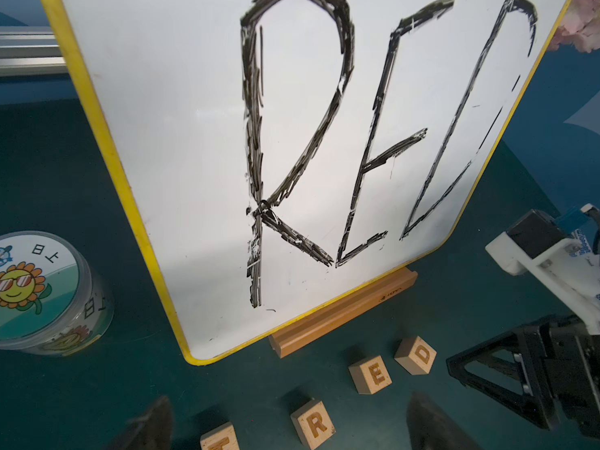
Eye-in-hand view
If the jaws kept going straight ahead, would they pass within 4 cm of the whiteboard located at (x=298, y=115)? no
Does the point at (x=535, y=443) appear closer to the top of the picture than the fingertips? no
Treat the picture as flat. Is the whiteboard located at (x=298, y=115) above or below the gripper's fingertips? above
